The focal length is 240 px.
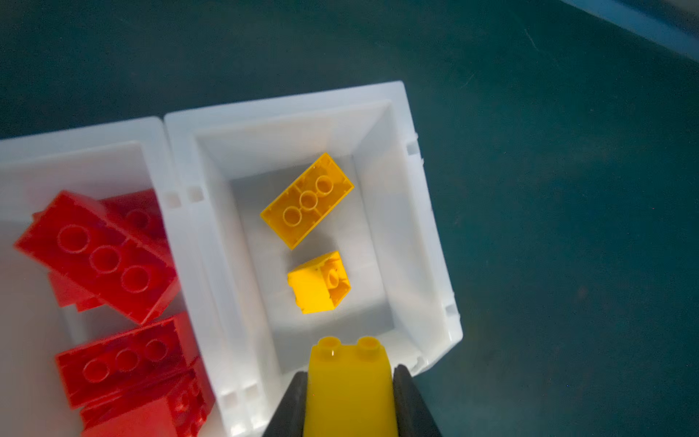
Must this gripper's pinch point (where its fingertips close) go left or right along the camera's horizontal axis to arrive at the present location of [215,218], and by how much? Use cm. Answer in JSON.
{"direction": "left", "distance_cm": 5.9}

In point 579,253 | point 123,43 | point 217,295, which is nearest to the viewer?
point 217,295

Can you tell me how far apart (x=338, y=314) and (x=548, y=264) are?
22.8 centimetres

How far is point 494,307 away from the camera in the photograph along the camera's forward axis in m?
0.240

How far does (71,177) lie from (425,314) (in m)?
0.197

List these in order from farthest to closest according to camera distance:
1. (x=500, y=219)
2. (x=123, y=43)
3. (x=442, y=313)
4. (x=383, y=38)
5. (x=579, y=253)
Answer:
(x=579, y=253) → (x=500, y=219) → (x=383, y=38) → (x=123, y=43) → (x=442, y=313)

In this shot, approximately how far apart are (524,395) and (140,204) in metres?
0.364

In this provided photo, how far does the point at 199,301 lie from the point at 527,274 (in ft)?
0.948

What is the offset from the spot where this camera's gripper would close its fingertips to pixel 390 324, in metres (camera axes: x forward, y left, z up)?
(0.117, -0.041, -0.018)

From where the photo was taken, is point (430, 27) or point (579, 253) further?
point (579, 253)

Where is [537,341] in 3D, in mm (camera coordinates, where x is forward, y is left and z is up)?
(252, -199, -98)

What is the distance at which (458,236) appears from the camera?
233 mm

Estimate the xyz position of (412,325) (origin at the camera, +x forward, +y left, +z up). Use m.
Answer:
(0.176, -0.049, -0.058)

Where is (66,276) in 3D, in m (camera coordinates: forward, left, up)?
(0.117, 0.134, -0.016)

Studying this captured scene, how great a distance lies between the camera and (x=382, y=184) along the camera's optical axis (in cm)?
16.5

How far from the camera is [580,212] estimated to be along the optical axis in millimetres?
267

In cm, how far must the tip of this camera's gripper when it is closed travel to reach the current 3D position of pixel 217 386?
6.2

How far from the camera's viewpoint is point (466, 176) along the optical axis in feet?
0.772

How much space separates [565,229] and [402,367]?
0.280 meters

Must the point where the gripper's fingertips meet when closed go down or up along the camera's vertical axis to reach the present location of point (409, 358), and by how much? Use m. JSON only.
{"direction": "down", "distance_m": 0.027}

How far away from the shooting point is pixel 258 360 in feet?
0.396

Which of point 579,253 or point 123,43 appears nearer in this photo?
point 123,43

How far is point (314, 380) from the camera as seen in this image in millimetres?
80

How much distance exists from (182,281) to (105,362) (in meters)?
0.094

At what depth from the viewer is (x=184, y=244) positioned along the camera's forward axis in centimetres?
11.0

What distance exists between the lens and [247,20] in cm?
19.1

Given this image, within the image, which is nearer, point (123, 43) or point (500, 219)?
point (123, 43)
